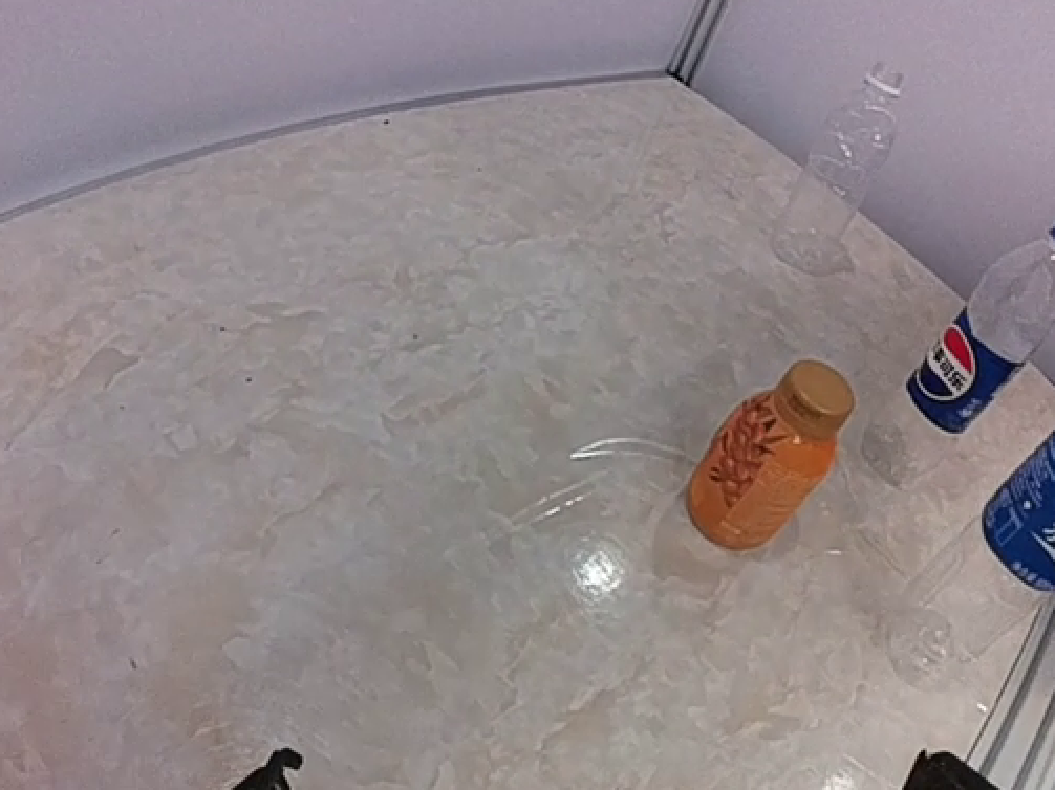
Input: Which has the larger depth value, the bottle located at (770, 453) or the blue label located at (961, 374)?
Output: The blue label is further.
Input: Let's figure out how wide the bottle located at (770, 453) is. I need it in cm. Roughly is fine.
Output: Probably around 6cm.
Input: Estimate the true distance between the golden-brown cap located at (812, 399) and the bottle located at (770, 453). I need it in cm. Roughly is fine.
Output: Somewhere around 4cm.
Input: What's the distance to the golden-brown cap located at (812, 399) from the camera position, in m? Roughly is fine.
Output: The depth is 0.36m.
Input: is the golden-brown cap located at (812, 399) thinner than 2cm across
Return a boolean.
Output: False
